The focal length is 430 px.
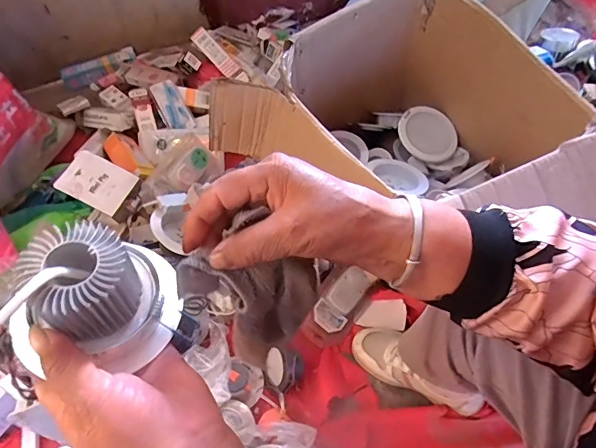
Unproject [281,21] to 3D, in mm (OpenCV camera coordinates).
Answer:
(-56, -670, 1434)

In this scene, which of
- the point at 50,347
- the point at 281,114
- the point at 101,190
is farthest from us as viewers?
the point at 101,190

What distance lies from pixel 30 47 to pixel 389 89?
103.0 cm

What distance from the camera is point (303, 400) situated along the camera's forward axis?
0.77 meters

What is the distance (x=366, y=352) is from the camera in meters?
0.80

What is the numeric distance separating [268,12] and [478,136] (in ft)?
2.82

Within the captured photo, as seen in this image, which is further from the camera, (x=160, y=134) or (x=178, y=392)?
(x=160, y=134)

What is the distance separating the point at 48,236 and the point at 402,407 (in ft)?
2.33

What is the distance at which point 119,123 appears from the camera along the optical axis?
1113mm

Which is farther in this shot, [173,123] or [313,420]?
[173,123]

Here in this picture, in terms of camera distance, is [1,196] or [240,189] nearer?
[240,189]

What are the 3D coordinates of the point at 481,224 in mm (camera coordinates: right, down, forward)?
(125, 1, 296)

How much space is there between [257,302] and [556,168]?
1.762 feet

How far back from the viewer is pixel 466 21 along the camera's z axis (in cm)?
80.3

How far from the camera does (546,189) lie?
2.022ft

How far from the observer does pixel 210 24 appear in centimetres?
145.9

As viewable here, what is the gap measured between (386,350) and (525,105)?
531 mm

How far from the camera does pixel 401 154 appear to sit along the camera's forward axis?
99.7cm

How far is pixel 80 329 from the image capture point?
10.23 inches

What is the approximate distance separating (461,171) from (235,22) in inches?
36.73

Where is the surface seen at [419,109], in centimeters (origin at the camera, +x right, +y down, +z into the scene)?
(28.1, -26.4, 100.4)

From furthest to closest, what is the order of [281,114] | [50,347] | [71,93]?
[71,93] → [281,114] → [50,347]

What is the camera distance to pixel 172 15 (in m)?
1.34
